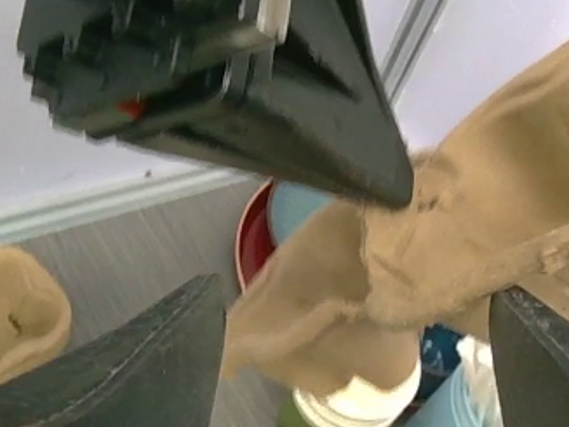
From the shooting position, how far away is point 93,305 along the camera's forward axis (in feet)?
2.024

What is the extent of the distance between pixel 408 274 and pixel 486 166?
4.1 cm

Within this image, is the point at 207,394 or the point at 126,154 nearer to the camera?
the point at 207,394

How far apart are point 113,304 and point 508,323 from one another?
53.7 cm

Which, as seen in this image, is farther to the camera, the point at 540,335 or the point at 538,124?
the point at 538,124

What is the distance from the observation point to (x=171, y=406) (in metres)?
0.112

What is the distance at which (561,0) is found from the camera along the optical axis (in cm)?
66.2

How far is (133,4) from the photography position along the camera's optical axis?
12.7 centimetres

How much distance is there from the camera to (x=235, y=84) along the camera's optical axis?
13.3 cm

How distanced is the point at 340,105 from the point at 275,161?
0.076 ft

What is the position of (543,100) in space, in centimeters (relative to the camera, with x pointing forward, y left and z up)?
(18.1, -7.2, 3.1)

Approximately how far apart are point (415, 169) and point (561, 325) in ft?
0.339

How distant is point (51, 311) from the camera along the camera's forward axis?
1.780 ft

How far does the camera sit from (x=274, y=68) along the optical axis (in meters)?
0.156

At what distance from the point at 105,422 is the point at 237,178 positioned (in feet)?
2.207

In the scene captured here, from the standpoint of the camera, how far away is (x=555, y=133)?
185 mm

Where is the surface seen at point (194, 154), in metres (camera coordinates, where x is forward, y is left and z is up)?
(0.169, 0.022, 0.014)

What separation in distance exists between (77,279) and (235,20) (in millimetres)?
551

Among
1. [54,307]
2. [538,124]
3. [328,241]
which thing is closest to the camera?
[538,124]

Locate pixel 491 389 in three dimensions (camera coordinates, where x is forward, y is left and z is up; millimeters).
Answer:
(440, -138, -117)

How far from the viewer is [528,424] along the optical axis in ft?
0.356

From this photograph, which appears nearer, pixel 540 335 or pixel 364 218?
pixel 540 335

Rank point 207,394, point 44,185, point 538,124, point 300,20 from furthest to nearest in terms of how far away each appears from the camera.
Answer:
1. point 44,185
2. point 538,124
3. point 300,20
4. point 207,394
